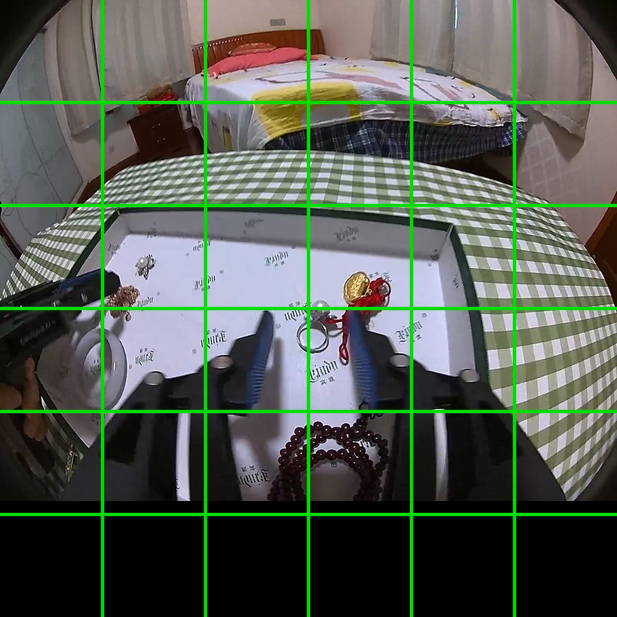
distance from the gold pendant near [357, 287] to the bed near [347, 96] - 0.409 m
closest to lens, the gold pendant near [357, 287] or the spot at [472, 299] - the spot at [472, 299]
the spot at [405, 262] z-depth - 0.168 m
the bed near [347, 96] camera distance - 0.381 m
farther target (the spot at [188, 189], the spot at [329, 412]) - the spot at [188, 189]
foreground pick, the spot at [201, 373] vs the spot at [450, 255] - the spot at [201, 373]
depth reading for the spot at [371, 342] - 0.092 m
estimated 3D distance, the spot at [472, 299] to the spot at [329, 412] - 0.101 m
